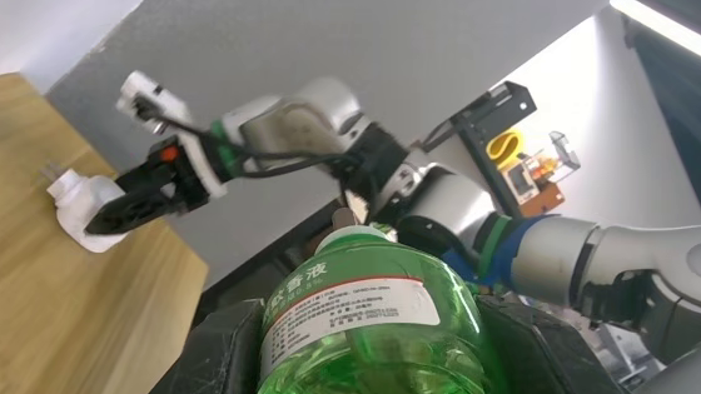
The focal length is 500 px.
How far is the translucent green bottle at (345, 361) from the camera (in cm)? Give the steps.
Real span ≈ 3.6 cm
Opposite edges: (262, 357), (496, 369)
Span in the image = sqrt((496 - 262)^2 + (369 - 357)^2) = 234 px
Distance = focal length * real span / span in the image = 500 * 3.6 / 234 = 7.7 cm
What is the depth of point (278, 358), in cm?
7.5
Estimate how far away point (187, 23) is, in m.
0.638
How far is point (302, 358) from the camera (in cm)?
7.3
